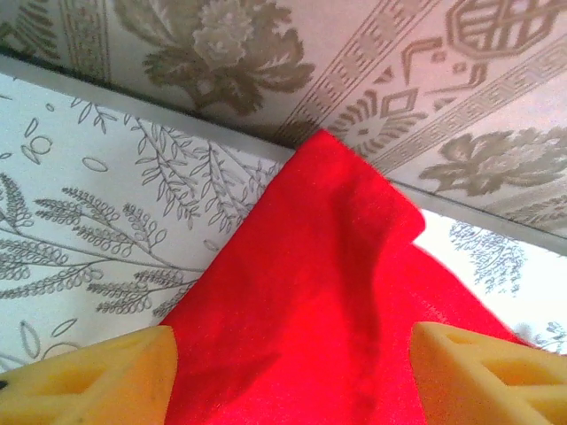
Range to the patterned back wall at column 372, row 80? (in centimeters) roughly 12.4 centimeters
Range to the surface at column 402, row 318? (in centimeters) roughly 14.2 centimeters
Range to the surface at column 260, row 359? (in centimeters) roughly 11.3 centimeters
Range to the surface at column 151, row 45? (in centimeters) roughly 12.0 centimeters
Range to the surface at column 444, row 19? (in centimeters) roughly 9.8 centimeters
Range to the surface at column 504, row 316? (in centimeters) roughly 17.3 centimeters
